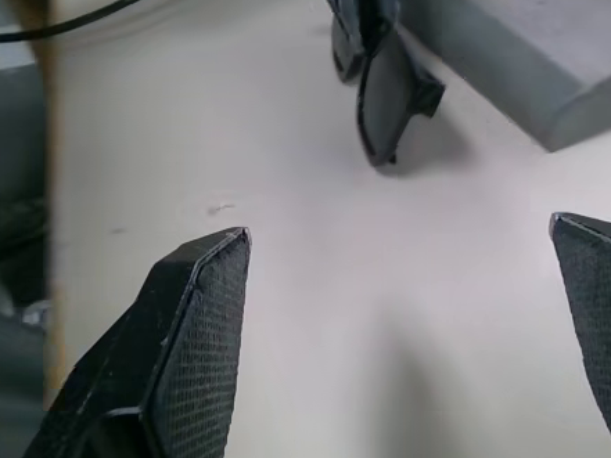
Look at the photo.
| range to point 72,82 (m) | 0.298 |
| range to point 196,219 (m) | 0.219 |
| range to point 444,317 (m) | 0.174 |
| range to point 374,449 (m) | 0.147 |
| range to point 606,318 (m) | 0.079 |
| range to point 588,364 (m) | 0.086 |
